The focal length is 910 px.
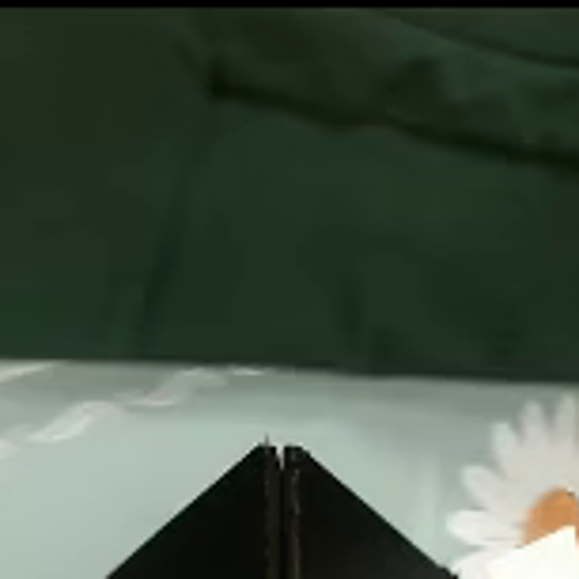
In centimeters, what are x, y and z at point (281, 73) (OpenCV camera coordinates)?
(-0.3, -7.4, 31.6)

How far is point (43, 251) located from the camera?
0.274 metres

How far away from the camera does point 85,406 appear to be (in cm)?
28.0

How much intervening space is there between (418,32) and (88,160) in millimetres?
138

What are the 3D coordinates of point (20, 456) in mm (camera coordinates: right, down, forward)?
(-80, 50, 270)

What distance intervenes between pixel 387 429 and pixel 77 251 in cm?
13.2

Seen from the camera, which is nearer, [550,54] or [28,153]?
[28,153]

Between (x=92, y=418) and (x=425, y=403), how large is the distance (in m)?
0.130

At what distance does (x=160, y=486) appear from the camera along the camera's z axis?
291 millimetres

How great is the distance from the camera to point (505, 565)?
0.364 metres

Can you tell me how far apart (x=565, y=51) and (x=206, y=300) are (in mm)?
195

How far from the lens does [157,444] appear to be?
0.291 metres

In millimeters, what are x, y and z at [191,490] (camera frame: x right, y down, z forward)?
(-32, 66, 296)

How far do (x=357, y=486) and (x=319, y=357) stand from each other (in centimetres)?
5.0

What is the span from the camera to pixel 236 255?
30.6 cm

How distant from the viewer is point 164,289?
11.55 inches

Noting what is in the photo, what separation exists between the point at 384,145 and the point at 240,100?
59 millimetres

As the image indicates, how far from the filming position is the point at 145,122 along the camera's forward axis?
29.2 cm

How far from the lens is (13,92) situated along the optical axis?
270 millimetres
